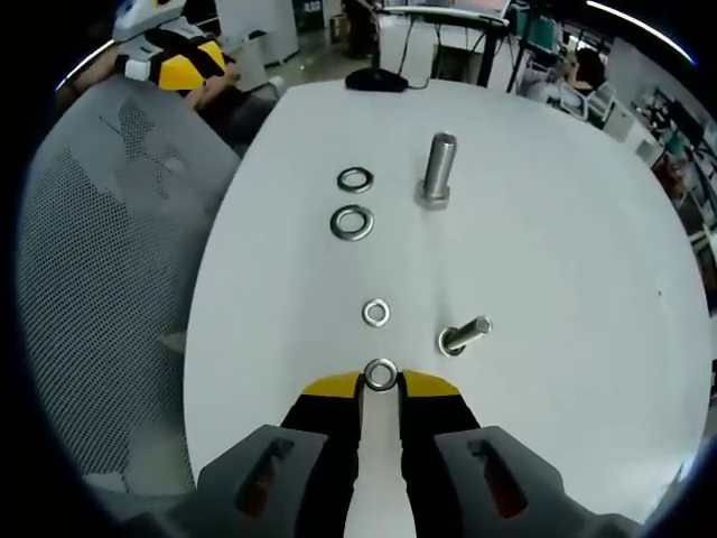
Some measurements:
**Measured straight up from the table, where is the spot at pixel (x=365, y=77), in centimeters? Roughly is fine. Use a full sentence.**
Relative to the table, the height of the spot at pixel (x=365, y=77) is 3 centimeters.

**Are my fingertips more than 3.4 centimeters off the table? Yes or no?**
No.

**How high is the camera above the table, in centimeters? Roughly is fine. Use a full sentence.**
The lens's height over the table is 16 centimeters.

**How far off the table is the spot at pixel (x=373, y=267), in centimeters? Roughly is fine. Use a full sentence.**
Measured up from the table, the spot at pixel (x=373, y=267) is at 0 centimeters.

